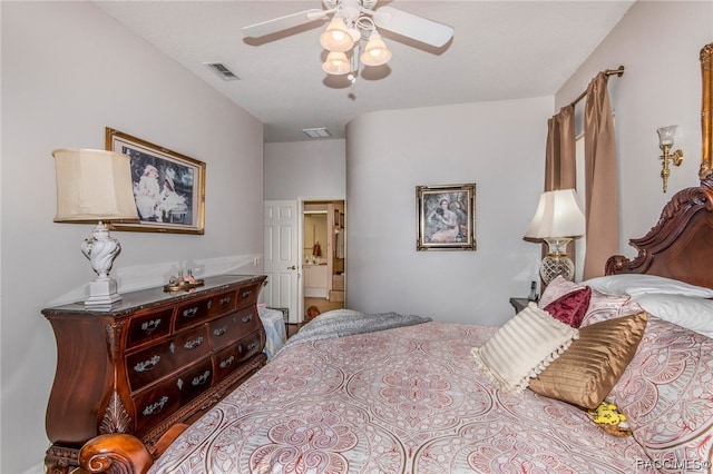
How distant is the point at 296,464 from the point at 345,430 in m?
0.19

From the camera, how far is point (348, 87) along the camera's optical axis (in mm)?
3391

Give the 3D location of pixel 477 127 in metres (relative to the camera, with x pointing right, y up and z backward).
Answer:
(1.41, 1.28, -3.82)

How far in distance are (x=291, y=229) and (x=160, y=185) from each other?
8.60ft

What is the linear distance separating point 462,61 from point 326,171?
2777 mm

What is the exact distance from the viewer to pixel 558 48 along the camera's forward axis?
2684 millimetres

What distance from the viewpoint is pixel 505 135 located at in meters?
3.74

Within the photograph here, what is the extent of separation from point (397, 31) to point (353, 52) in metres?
0.88

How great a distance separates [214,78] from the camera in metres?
3.19

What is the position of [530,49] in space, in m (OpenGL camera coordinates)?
(1.44, 1.55, -2.70)

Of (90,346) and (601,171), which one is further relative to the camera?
(601,171)

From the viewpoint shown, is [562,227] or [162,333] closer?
[162,333]

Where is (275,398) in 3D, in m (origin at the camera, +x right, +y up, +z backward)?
(-0.31, -0.62, -1.25)

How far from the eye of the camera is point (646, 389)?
102 centimetres

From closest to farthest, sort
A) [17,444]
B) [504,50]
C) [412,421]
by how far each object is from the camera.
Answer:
[412,421], [17,444], [504,50]

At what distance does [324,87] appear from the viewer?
11.1ft

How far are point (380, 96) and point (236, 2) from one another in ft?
5.93

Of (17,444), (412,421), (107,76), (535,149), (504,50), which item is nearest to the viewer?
(412,421)

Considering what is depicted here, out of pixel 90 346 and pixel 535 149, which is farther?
pixel 535 149

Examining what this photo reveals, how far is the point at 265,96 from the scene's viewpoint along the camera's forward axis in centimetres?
358

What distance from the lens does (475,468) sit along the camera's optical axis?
2.85 ft

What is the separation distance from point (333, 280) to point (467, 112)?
5.48 metres

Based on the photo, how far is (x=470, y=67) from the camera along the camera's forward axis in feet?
9.79
